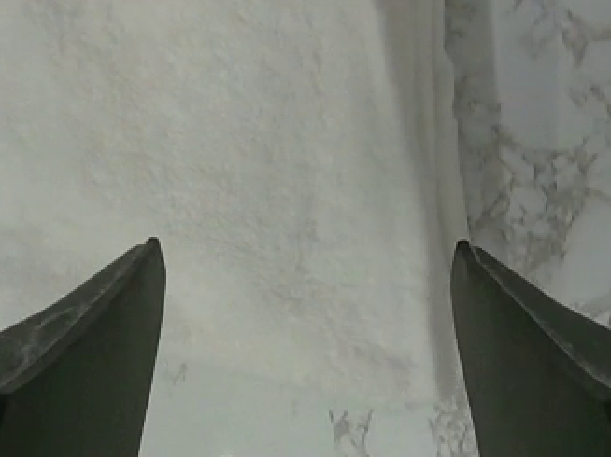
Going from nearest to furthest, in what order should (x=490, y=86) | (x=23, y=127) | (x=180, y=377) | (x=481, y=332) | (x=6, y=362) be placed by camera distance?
1. (x=6, y=362)
2. (x=481, y=332)
3. (x=490, y=86)
4. (x=23, y=127)
5. (x=180, y=377)

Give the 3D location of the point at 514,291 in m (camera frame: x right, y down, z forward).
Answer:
(0.033, 0.010, 0.118)

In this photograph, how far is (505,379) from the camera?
0.11 meters

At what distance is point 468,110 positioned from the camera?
0.20 m

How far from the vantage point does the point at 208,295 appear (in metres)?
0.23

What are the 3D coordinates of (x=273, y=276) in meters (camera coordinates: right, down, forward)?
(-0.009, 0.014, 0.219)

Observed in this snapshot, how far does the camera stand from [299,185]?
20.8 centimetres

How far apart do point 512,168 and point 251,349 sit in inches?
3.84

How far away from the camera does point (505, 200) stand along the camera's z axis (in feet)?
0.68

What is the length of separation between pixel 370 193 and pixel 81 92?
0.10 metres

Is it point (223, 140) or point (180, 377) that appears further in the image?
point (180, 377)

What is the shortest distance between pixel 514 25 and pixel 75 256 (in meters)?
0.16

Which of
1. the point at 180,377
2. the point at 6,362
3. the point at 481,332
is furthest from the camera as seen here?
the point at 180,377

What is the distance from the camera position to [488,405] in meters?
0.12

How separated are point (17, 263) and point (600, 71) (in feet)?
0.68

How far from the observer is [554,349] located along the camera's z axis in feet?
0.31

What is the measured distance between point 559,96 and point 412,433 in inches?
4.68

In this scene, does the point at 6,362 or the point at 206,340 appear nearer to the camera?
the point at 6,362

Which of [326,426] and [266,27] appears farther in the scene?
[326,426]

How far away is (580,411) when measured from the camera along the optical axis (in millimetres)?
82

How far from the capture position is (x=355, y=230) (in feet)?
0.67

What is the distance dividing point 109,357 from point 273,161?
0.11 metres

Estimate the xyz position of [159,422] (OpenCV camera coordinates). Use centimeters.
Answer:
(-5.7, 7.6, 29.6)
